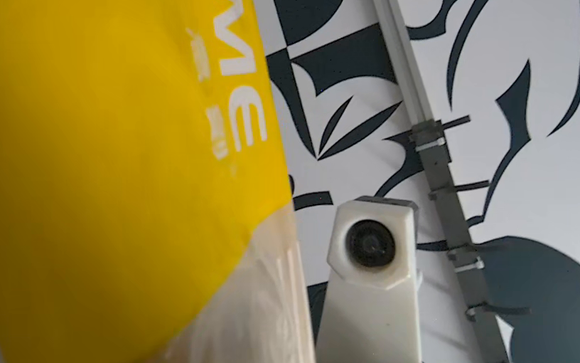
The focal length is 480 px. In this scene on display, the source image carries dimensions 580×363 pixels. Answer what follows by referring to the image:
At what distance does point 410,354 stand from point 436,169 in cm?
47.2

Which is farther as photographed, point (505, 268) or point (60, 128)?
point (505, 268)

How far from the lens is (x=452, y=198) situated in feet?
2.133

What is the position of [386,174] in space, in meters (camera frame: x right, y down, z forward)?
(0.133, -0.010, 0.687)

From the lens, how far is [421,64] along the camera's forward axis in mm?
663

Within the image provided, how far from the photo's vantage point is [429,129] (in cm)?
64.7

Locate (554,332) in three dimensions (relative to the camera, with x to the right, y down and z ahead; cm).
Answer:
(33.9, 18.2, 65.0)

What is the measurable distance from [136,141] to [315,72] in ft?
2.135

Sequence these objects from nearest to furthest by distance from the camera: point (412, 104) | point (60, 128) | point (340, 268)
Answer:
1. point (60, 128)
2. point (340, 268)
3. point (412, 104)

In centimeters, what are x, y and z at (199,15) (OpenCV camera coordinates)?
(-1.7, -2.9, 8.8)

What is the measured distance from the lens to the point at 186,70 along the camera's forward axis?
8.0 centimetres

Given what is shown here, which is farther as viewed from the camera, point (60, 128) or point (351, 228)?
point (351, 228)

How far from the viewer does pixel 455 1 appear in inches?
25.48

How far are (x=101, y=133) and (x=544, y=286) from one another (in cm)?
69.8

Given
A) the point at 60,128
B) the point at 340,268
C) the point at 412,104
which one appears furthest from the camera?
the point at 412,104

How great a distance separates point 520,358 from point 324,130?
38.7 cm

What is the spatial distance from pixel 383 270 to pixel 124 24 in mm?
162

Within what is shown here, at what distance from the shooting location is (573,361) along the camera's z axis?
64.8 centimetres

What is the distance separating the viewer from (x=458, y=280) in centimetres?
66.3

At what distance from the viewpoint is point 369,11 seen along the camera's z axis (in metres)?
0.673

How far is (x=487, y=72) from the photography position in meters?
0.645

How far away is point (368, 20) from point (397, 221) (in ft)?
1.729

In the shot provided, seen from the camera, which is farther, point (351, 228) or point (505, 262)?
point (505, 262)
